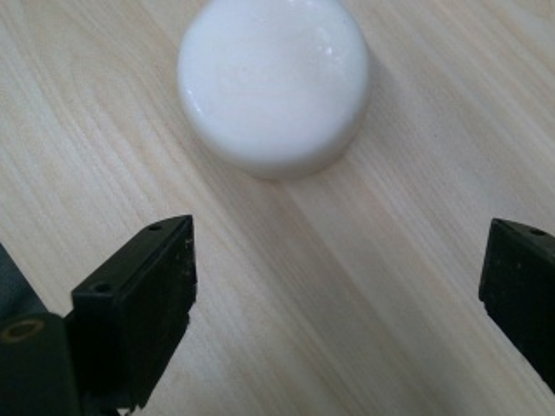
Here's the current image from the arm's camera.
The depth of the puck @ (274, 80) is 4.7 inches.
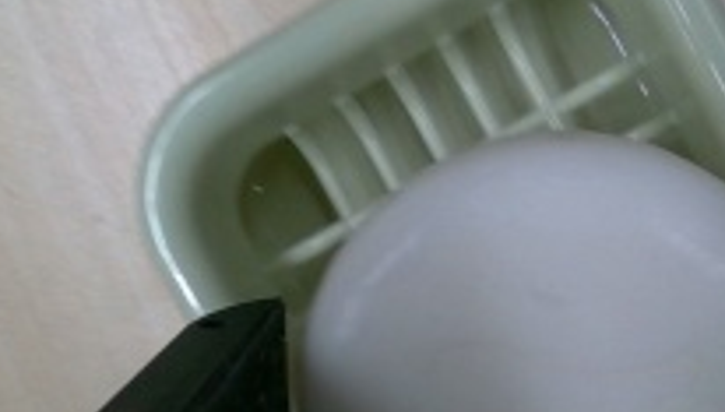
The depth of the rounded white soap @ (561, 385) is 2.6 inches.
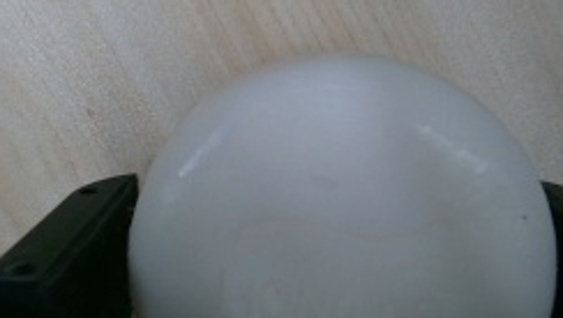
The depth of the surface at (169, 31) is 4.0 inches.
